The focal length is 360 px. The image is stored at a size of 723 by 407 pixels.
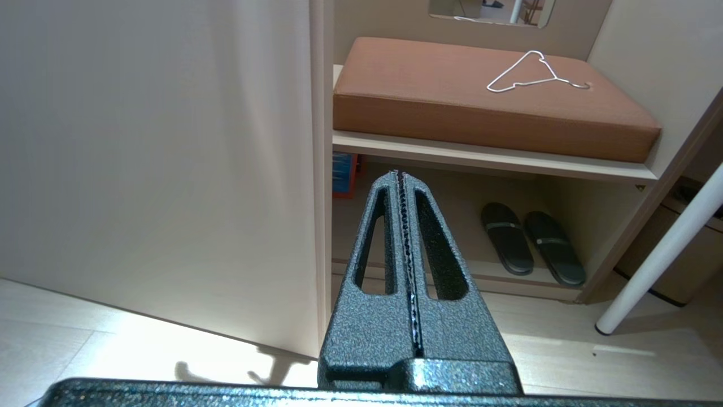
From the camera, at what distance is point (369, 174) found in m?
1.206

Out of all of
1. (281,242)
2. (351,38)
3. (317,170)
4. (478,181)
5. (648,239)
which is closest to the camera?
(317,170)

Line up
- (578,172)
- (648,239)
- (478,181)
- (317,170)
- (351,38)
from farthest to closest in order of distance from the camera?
(478,181) > (351,38) > (648,239) > (578,172) > (317,170)

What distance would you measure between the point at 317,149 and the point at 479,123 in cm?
41.7

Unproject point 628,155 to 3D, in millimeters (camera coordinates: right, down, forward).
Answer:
(572, -100, 769)

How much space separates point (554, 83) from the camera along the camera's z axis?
0.868 metres

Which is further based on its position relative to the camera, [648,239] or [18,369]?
[648,239]

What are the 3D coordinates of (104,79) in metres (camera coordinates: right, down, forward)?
(-0.355, -0.170, 0.500)

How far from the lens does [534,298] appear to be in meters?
1.000

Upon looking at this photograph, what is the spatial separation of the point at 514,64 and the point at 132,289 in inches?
42.88

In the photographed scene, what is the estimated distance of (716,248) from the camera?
0.878 metres

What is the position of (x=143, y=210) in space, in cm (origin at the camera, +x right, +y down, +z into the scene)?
(-39.1, 1.4, 65.0)

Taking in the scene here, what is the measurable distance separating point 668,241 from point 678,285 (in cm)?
37.2

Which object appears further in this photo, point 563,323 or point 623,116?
point 563,323

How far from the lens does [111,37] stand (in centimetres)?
45.9

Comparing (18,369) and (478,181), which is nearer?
(18,369)

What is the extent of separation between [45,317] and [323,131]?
2.909 ft

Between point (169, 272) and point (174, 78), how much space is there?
0.440 metres

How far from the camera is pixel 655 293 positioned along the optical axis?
101.9cm

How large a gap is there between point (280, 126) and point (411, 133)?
1.238 ft

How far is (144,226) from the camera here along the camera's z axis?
0.677 meters

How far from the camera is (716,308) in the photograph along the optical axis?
3.270 feet

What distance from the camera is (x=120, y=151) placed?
1.891 feet
